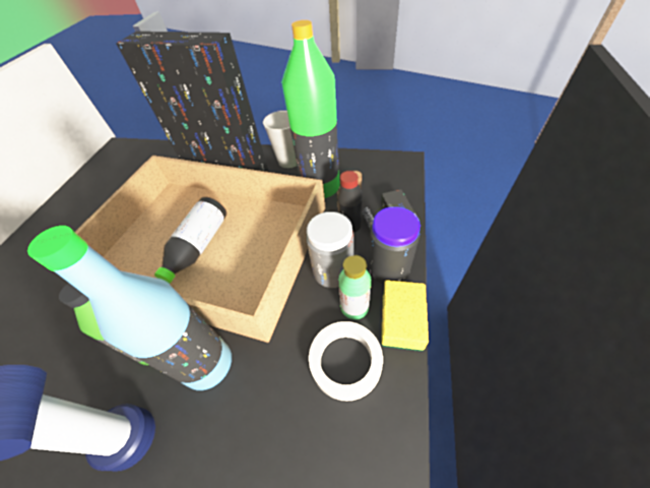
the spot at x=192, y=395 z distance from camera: 435 millimeters
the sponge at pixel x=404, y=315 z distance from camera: 446 millimeters
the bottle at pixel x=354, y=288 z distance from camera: 415 millimeters
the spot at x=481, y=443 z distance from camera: 805 millimeters
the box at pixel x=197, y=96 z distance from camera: 545 millimeters
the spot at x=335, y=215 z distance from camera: 464 millimeters
